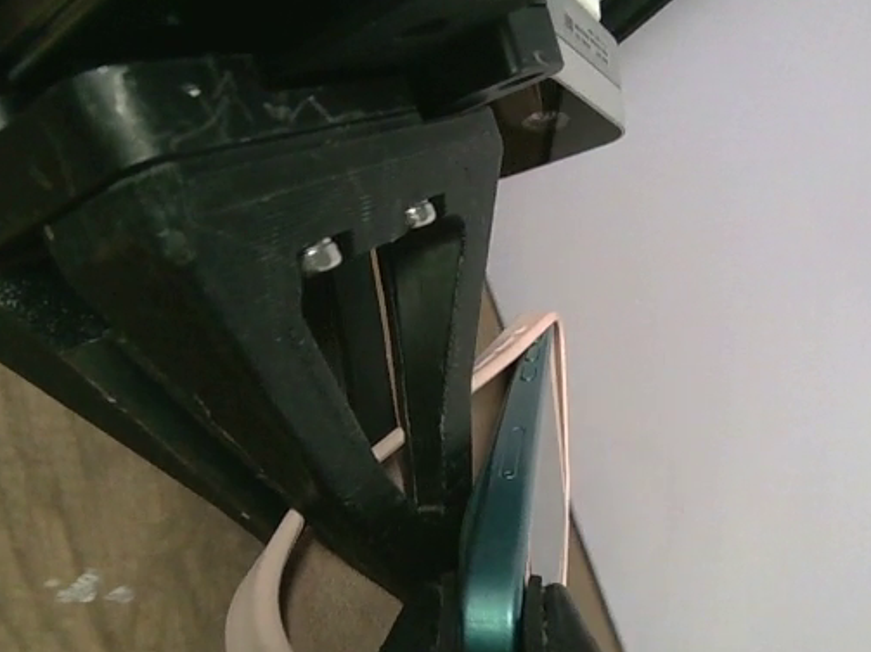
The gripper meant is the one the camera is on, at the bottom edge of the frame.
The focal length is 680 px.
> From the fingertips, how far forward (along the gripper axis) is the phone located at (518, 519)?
0.9 centimeters
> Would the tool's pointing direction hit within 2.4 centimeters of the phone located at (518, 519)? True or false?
true
